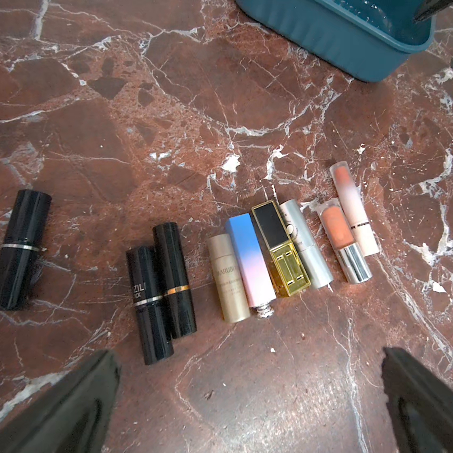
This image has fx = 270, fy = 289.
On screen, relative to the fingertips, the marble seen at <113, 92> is higher.
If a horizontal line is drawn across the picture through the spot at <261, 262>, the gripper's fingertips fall below it.
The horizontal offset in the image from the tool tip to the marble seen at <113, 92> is 0.123 m left.
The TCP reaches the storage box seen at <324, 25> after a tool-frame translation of 0.083 m right, 0.121 m up and 0.284 m forward.
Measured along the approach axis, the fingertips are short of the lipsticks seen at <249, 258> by 0.118 m.
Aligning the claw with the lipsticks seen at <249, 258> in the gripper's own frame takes 0.002 m right and 0.046 m down.
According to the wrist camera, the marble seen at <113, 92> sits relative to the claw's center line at 0.064 m up.
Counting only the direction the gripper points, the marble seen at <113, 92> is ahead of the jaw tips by 0.205 m.
